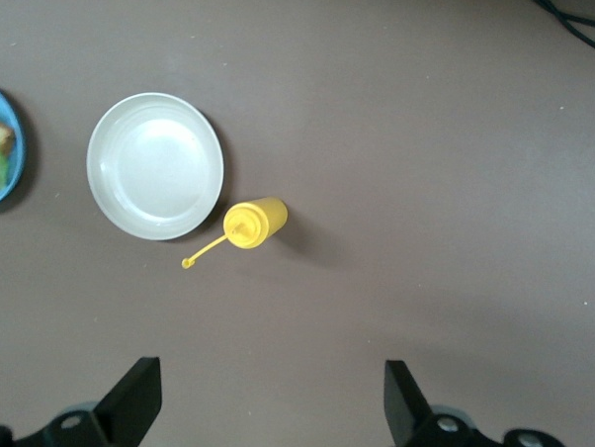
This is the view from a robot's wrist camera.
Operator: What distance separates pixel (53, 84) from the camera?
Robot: approx. 22.0 in
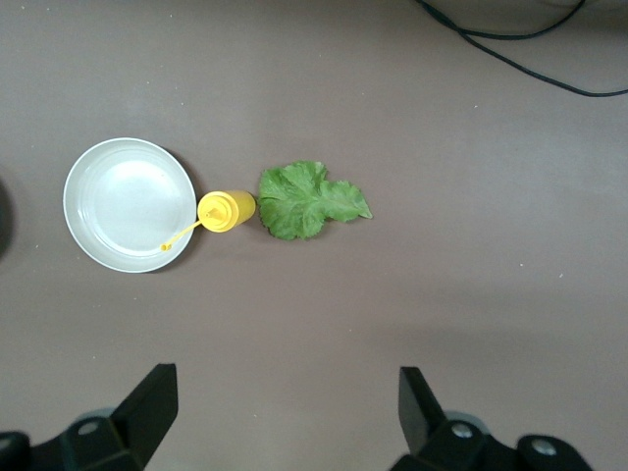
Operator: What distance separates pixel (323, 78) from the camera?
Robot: approx. 21.7 in
